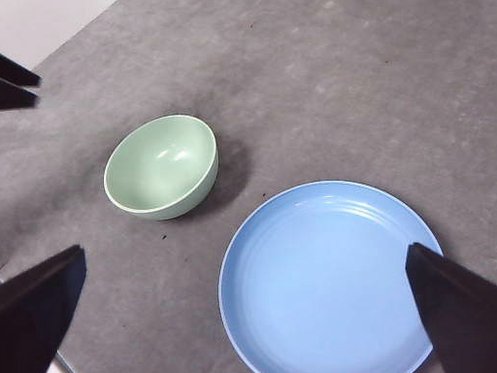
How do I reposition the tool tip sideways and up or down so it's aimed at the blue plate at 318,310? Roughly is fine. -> 65 mm right / 200 mm down
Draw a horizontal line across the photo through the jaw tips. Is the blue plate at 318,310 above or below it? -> below
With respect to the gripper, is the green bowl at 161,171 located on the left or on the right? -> left
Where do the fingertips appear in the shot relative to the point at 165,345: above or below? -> above
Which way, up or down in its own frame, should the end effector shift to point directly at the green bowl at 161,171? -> down
